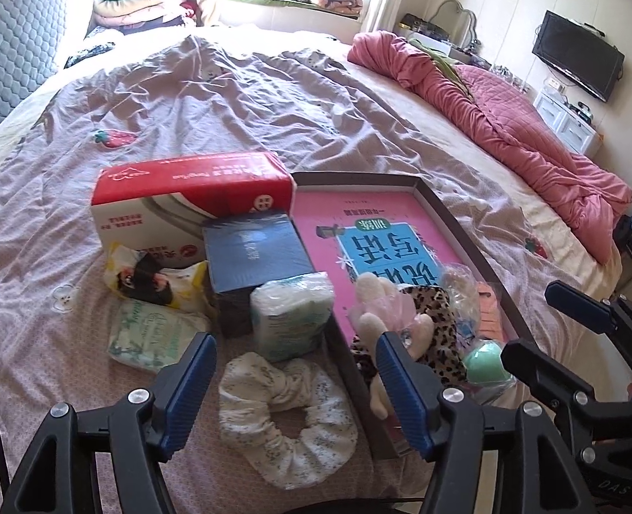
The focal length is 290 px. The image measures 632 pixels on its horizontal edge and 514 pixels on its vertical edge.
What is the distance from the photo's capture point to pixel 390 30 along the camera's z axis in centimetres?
232.4

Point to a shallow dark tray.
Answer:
(451,226)

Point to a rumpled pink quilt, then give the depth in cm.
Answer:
(493, 112), 77.0 cm

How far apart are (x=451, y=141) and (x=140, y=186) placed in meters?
0.758

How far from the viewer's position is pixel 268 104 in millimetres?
535

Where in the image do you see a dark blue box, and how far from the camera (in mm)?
(254, 256), 212 mm

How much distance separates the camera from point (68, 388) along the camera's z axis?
0.489ft

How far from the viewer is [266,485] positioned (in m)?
0.163

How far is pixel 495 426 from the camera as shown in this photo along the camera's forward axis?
0.063 metres

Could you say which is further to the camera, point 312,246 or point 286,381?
point 312,246

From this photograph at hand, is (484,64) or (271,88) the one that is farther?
(484,64)

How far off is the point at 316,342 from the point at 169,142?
36.0cm

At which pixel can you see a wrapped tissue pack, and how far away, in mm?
(292,313), 188 mm

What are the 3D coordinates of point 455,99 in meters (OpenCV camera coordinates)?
(0.477, -0.526, 0.803)

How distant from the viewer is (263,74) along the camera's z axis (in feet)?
2.174

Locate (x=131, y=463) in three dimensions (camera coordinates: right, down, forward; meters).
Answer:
(-0.041, 0.048, 0.045)

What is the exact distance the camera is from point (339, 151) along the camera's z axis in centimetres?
43.5

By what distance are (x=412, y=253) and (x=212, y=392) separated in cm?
26.2

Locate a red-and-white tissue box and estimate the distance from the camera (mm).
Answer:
(187, 203), 216 mm

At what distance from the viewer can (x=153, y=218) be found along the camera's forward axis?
0.209 meters

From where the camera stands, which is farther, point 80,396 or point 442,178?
point 442,178

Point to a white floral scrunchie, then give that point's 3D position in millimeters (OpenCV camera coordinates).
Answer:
(287, 419), at (-20, 122, 196)

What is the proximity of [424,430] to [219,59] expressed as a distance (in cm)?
80.2
